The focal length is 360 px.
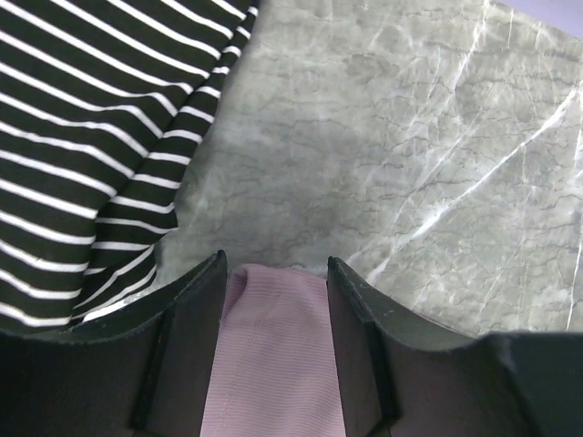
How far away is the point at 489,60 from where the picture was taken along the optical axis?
184 mm

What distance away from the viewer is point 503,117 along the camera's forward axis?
190 millimetres

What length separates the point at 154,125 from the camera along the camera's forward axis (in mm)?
123

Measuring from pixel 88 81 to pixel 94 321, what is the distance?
0.298 feet

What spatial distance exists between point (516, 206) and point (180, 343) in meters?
0.194

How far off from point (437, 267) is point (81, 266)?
6.62 inches

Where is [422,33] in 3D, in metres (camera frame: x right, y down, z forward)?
(0.065, -0.093, 0.174)

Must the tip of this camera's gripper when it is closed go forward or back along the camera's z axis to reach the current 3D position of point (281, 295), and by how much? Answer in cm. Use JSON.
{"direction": "forward", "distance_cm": 2.5}

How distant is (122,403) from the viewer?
0.207ft

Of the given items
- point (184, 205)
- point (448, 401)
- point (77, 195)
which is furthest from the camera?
point (184, 205)

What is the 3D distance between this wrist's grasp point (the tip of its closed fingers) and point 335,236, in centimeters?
4.2

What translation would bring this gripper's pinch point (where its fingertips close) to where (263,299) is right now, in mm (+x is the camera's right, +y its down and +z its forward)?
(-7, 20, 22)

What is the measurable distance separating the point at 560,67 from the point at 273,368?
0.222m

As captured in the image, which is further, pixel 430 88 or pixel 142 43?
pixel 430 88

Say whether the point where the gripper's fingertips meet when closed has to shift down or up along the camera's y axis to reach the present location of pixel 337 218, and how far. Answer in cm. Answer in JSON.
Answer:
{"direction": "up", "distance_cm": 1.9}

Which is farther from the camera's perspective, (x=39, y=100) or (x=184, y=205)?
(x=184, y=205)

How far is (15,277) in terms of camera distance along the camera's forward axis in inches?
4.37

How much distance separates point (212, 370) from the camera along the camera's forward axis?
0.571 feet

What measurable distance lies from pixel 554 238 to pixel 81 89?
0.250m

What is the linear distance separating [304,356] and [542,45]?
0.208 m

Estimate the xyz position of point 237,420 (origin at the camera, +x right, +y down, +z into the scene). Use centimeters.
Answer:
(-2.6, 9.9, 17.5)

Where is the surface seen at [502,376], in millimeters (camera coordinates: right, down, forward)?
(20, 15, 34)

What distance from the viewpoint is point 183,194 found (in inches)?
6.35

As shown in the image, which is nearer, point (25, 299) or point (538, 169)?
point (25, 299)

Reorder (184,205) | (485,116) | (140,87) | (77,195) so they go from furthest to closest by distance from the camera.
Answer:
(485,116) → (184,205) → (140,87) → (77,195)

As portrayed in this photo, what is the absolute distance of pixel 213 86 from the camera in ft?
0.440

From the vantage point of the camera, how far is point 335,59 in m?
0.167
